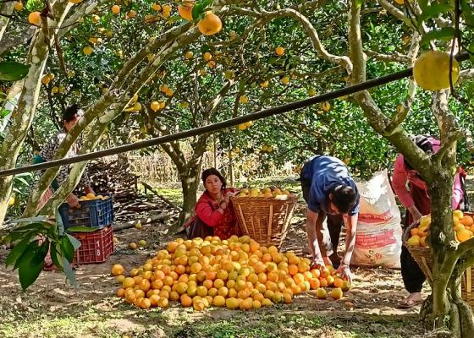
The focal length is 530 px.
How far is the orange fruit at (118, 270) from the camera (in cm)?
536.7
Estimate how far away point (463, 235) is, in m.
3.65
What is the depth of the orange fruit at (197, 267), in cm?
465.2
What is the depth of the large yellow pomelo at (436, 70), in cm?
100.6
